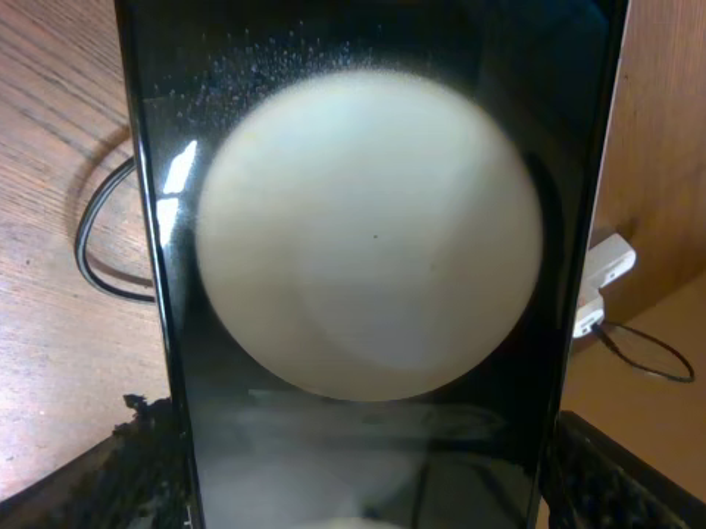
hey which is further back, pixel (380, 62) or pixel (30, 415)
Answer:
pixel (30, 415)
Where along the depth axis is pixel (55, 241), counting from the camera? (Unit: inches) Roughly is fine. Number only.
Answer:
8
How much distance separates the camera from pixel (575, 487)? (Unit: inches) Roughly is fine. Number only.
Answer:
3
